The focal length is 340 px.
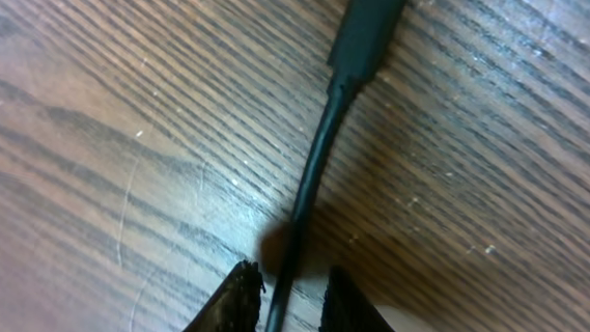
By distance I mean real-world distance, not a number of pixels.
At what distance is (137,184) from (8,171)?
0.172 feet

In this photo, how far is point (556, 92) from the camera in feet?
0.23

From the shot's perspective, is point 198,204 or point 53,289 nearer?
point 198,204

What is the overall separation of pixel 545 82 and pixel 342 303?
6.4 cm

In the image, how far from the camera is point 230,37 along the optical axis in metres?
0.08

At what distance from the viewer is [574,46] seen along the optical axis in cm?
6.7

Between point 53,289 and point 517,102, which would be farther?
point 53,289

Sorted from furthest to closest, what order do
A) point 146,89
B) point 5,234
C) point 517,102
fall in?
point 5,234 > point 146,89 > point 517,102

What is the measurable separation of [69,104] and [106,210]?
3.5 cm

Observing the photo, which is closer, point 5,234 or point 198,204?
point 198,204

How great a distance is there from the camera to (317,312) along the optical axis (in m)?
0.10

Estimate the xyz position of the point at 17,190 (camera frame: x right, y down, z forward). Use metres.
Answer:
(-0.098, 0.009, 0.118)

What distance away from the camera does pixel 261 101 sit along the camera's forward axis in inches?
3.41

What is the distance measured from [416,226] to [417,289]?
19mm

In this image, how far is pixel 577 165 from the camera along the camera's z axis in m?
0.07

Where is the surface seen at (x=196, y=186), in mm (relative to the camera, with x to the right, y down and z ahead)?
(-29, 6, 99)

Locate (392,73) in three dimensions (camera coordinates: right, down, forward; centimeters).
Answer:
(2.3, -2.1, 7.7)

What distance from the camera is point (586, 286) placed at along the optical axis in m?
0.08

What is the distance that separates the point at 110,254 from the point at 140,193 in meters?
0.03

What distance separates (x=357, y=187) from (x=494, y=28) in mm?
47

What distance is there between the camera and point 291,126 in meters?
0.09

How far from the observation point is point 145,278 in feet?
0.38

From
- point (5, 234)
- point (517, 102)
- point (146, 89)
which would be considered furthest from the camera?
point (5, 234)
